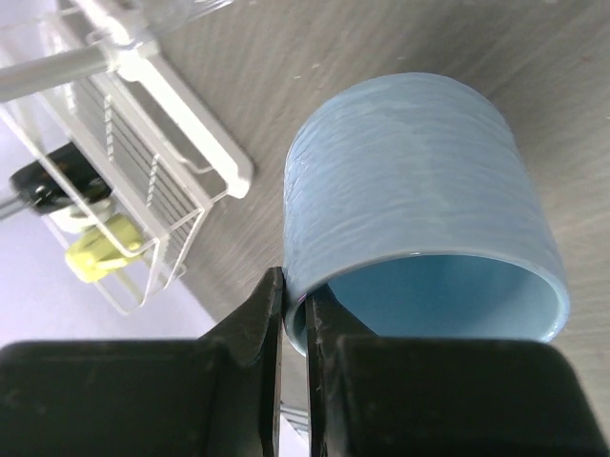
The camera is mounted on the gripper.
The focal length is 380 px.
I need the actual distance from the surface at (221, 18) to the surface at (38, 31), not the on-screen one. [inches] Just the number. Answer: 15.2
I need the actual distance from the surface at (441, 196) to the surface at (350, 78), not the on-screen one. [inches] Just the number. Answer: 6.5
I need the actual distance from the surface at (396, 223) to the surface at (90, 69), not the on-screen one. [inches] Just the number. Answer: 14.2
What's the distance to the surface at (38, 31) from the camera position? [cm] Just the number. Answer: 50.8
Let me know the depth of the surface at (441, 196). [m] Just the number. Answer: 0.102
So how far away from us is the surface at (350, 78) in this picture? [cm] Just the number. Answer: 24.1
